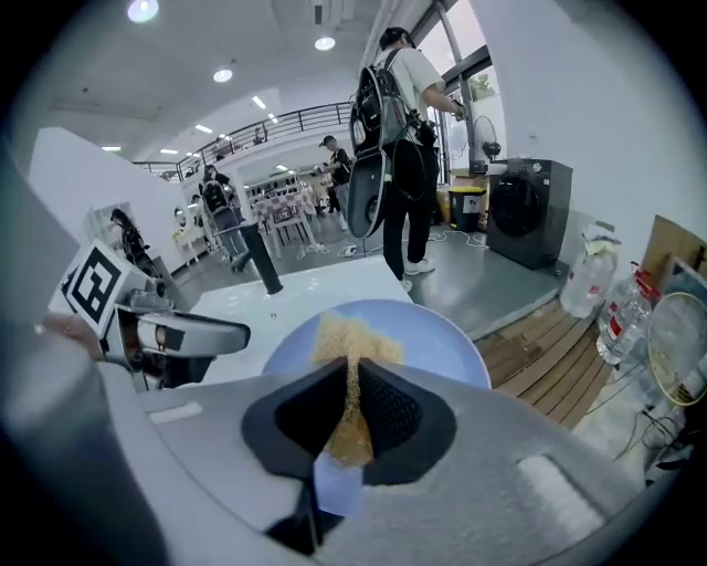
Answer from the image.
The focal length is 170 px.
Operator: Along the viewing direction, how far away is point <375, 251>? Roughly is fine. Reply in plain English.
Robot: The camera's distance to point <375, 251> comes out to 1.72 m.
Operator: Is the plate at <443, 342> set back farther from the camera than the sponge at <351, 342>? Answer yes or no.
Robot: Yes
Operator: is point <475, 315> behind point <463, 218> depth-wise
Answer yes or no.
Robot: No
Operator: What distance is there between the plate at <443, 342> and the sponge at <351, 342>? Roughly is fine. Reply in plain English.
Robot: The estimated distance from the sponge at <351, 342> to the plate at <443, 342> is 0.13 m.
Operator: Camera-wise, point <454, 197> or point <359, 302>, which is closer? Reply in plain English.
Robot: Point <454, 197> and point <359, 302> differ in depth, and the closer of them is point <359, 302>.
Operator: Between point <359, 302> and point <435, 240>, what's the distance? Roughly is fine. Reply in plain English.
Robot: A string stretched from point <359, 302> to point <435, 240> would measure 1.74 m.
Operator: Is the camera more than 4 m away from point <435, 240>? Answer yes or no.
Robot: No
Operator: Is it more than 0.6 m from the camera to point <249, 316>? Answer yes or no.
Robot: No
